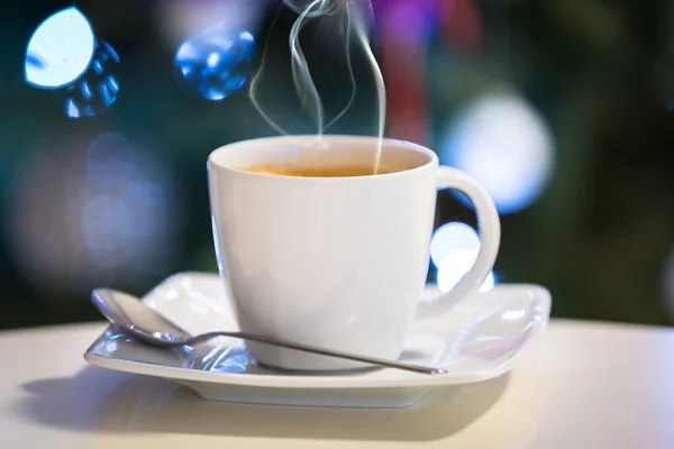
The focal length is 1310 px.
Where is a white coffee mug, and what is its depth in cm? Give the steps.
Location: (334, 244)
Opposite edges: (217, 246), (498, 239)
Size in pixels = sqrt((498 - 217)^2 + (246 - 239)^2) = 281 px
Physical size ≈ 9.5 cm
Depth = focal length * physical size / size in pixels = 1310 * 9.5 / 281 = 44.3 cm
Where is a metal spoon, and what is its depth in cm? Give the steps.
Location: (175, 336)
Opposite edges: (98, 309), (445, 373)
Size in pixels = sqrt((445 - 98)^2 + (373 - 309)^2) = 353 px
Physical size ≈ 12.5 cm
Depth = focal length * physical size / size in pixels = 1310 * 12.5 / 353 = 46.4 cm
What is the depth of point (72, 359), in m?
0.487
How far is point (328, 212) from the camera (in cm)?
43.2
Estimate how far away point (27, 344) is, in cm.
50.2
